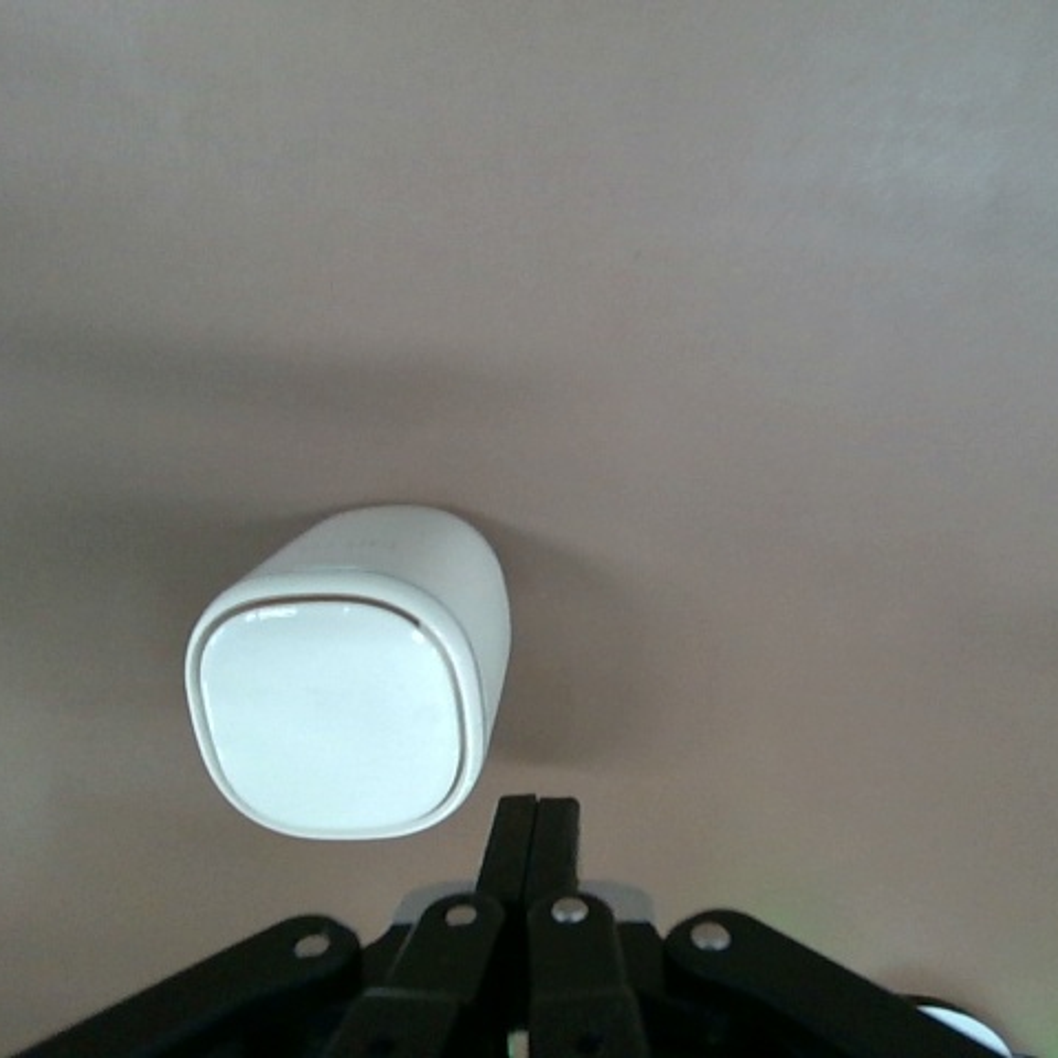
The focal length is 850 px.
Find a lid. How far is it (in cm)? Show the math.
Location: (331, 704)
Edge pixels: (195, 717), (468, 717)
Size in the image = 468 − 195 = 273 px
Physical size ≈ 11.9 cm
Depth = focal length × physical size / size in the image = 850 × 11.9 / 273 = 37.1 cm
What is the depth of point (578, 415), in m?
0.45
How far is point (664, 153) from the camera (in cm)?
40.8
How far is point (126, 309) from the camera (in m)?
0.44
